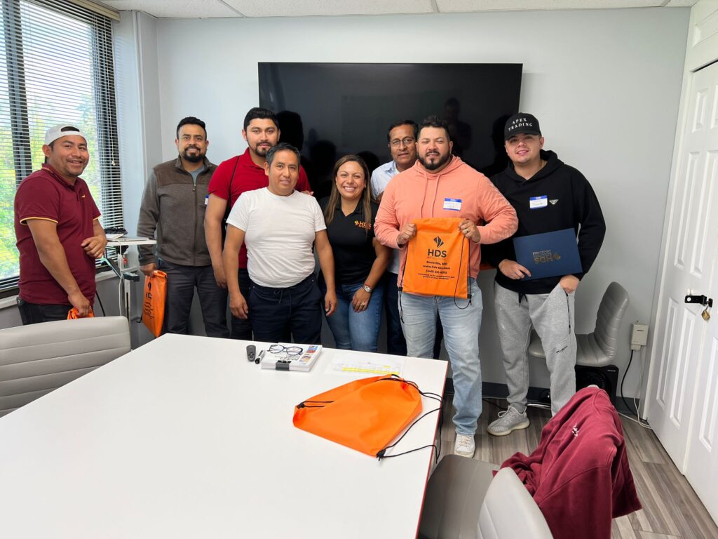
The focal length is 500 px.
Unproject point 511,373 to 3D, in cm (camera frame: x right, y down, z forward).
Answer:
(94, 64, 308)

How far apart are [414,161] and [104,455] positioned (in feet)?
7.63

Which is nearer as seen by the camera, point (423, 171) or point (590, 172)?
point (423, 171)

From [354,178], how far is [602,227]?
139 centimetres

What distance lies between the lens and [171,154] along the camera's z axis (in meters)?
3.83

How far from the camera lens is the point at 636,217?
3186mm

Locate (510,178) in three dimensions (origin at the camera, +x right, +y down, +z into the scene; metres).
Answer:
(0.85, -0.51, 2.80)

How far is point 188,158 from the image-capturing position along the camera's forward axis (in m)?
3.24

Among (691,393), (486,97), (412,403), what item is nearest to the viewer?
(412,403)

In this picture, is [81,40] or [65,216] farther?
[81,40]

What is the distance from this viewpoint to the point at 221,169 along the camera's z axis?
3.04 m

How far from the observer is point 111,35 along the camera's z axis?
3.55 metres

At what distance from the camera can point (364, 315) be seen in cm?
295

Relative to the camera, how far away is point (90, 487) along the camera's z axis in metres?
1.21

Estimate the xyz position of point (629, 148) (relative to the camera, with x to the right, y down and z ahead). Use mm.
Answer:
(1698, -760, 3125)

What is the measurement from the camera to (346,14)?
3.33 m

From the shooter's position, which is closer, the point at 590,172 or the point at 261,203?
the point at 261,203

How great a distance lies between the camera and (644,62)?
119 inches

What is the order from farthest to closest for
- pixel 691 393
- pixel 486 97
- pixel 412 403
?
pixel 486 97 > pixel 691 393 > pixel 412 403

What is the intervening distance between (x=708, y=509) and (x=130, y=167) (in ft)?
13.3

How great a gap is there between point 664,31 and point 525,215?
57.7 inches

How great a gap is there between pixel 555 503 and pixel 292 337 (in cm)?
231

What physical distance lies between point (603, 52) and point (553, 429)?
2.56 m
